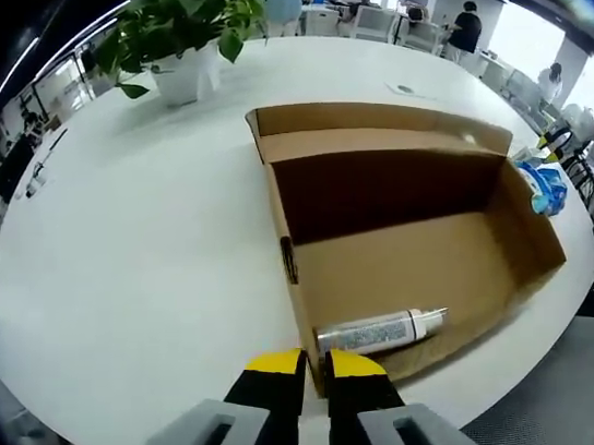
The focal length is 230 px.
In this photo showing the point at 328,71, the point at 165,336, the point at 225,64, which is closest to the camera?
the point at 165,336

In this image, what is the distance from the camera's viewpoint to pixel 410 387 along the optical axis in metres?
0.15

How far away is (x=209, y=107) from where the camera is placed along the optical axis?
1.257 ft

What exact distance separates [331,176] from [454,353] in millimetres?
209

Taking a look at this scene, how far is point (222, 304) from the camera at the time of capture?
0.20 meters

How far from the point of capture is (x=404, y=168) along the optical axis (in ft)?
0.62

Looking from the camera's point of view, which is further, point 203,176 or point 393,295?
point 203,176

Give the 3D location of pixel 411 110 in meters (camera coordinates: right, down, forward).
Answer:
(0.174, -0.182, 0.301)

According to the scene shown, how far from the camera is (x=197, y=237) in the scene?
0.767 ft

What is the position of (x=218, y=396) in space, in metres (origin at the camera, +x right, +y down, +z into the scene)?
(-0.073, 0.148, 0.150)

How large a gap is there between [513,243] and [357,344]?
9.78 inches

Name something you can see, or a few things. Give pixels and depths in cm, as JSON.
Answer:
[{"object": "open brown cardboard shoe box", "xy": [415, 260], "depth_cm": 21.3}, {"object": "silver-white bottle", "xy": [380, 333], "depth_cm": 15.0}]

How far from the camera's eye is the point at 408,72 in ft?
1.73

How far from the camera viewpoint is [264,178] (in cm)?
27.5

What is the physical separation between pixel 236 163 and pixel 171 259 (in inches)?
5.78

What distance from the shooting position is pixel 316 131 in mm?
296

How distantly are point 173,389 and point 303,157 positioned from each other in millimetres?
235

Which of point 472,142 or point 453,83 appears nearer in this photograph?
point 472,142
